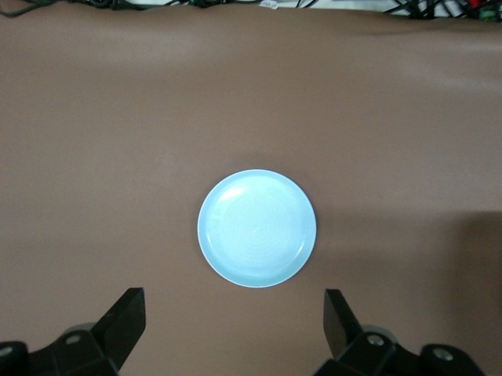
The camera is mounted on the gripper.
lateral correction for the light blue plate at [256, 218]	Right
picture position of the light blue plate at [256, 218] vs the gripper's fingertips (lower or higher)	Higher
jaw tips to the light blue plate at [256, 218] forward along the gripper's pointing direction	13in
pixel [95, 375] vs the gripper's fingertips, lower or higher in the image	Lower
